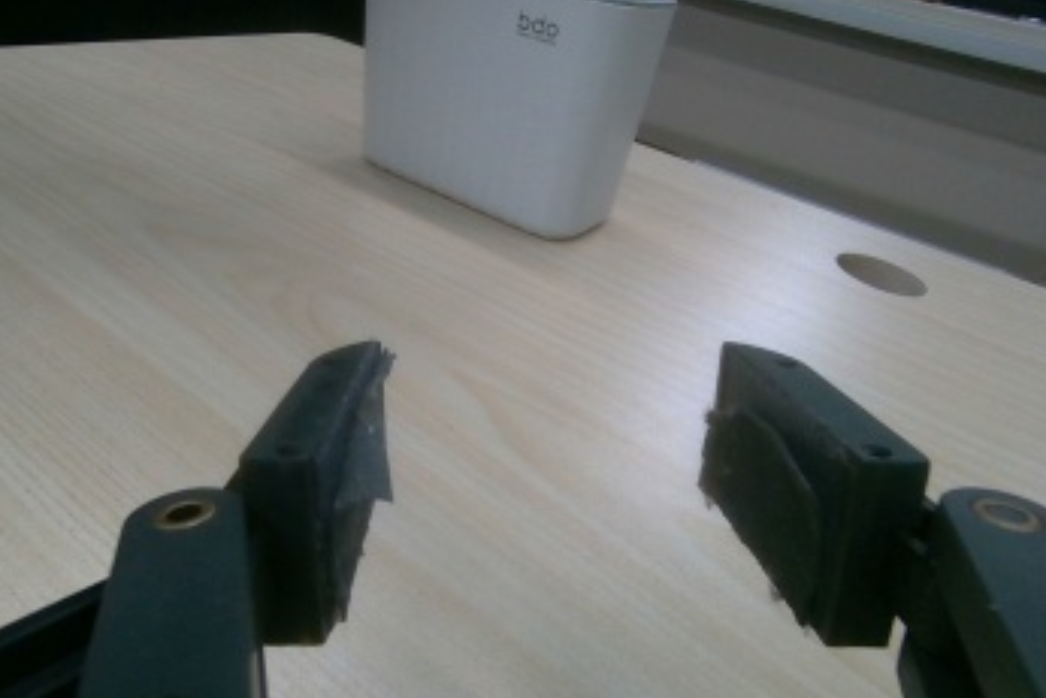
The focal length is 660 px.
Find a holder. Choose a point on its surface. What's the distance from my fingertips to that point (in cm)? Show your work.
Where the fingertips would meet: pixel (540, 382), depth ~ 11.2 cm
Holder: pixel (515, 95), depth ~ 30.0 cm
Forward = object depth - fingertip depth = 30.0 - 11.2 = 18.8 cm
Right of the fingertips ~ 0.3 cm
Down from the fingertips ~ -12.0 cm
Straight-line distance = sqrt(forward**2 + right**2 + down**2) = sqrt(18.8**2 + 0.3**2 + (-12.0)**2) = 22.3 cm
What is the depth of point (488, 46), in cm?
29.7
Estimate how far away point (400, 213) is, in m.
0.326
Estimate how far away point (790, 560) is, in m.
0.081
